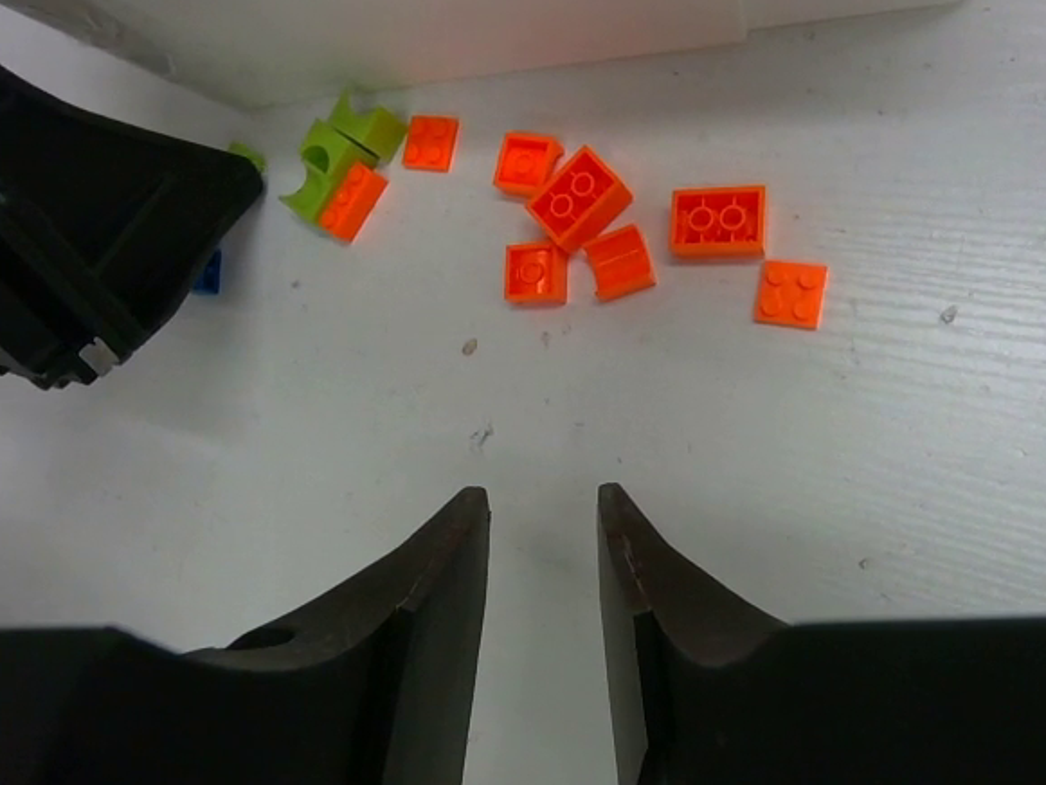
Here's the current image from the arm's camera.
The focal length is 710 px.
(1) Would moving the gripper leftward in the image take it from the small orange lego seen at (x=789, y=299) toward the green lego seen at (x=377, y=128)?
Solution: yes
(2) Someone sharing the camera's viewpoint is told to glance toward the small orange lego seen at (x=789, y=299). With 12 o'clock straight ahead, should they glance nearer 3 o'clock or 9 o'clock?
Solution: 3 o'clock
